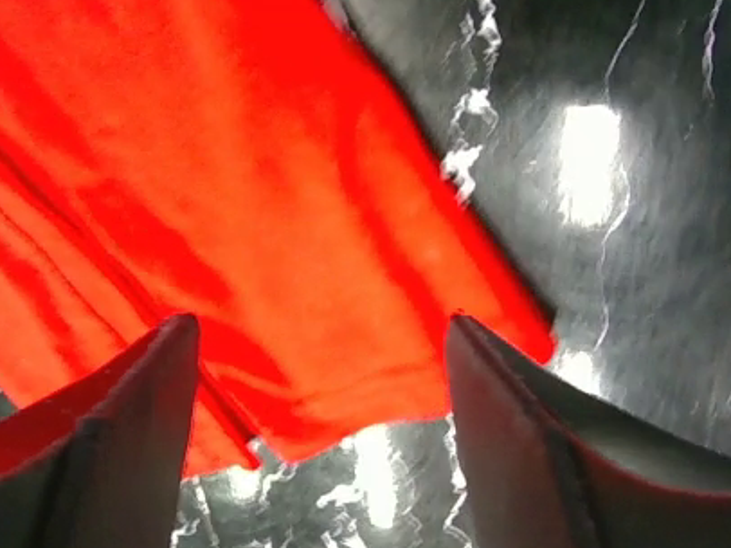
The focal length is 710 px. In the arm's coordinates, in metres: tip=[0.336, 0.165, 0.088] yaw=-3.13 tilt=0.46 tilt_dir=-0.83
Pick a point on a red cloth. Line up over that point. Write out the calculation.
Red cloth: at (45, 71)
Spot straight below the gripper: (399, 182)
Error right in the picture ≈ -0.118 m
Error up in the picture ≈ 0.025 m
Picture right, in the arm's axes = (cos(yaw), sin(yaw)) = (cos(-3.13), sin(-3.13)) = (-1.000, -0.012)
Picture up, in the arm's axes = (-sin(yaw), cos(yaw)) = (0.012, -1.000)
Move = error right · picture right + error up · picture up = -0.118 · (-1.000, -0.012) + 0.025 · (0.012, -1.000) = (0.118, -0.024) m
Target = tip + move = (0.336, 0.165) + (0.118, -0.024) = (0.454, 0.141) m
Distance to move = √(0.118² + (-0.024)²) = 0.120 m
Lined up before moving (within 0.02 m)? 0.120 ≥ 0.02, so no
